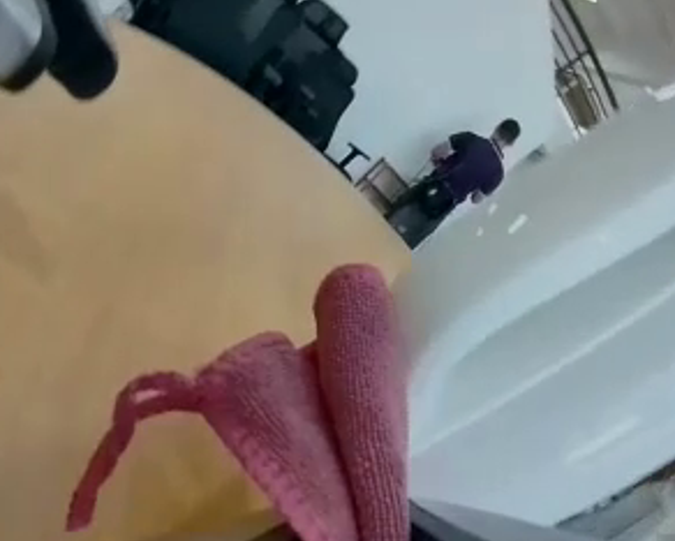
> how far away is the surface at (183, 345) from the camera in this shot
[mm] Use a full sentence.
In camera coordinates, the surface at (183, 345) has a depth of 177 millimetres.
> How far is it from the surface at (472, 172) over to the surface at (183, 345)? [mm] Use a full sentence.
From the surface at (472, 172) to the surface at (183, 345) it is 2509 millimetres.
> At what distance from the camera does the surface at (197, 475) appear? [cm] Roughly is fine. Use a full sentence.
Measured from the camera, the surface at (197, 475) is 13 centimetres away.
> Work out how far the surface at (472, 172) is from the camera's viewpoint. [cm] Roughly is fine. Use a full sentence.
The distance from the camera to the surface at (472, 172) is 235 centimetres.
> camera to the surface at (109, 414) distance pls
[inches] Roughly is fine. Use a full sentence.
Relative to the camera, the surface at (109, 414) sits at a depth of 5 inches.
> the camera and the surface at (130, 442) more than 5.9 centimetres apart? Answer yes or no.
yes
